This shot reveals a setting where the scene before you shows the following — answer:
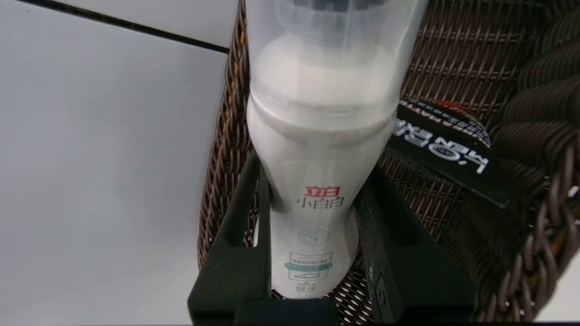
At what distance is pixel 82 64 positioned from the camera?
0.15 metres

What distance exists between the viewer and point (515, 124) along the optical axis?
0.17 metres

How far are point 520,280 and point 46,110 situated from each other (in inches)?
8.92

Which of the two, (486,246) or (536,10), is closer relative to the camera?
(486,246)

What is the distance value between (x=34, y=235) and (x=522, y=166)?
25.5cm

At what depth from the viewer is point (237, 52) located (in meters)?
0.20

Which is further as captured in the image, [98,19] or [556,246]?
[98,19]

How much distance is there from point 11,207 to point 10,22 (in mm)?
90

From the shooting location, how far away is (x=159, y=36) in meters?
0.17

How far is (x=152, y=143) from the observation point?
0.637 ft

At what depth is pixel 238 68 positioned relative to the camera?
7.90 inches

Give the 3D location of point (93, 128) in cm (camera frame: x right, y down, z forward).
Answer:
(-10.9, -2.0, 16.4)

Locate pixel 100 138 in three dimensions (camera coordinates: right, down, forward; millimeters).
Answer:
(-109, -14, 170)

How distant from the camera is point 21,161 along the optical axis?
0.15 meters

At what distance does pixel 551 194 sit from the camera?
4.31 inches

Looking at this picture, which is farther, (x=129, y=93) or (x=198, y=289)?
(x=129, y=93)

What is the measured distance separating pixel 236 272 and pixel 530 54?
210mm
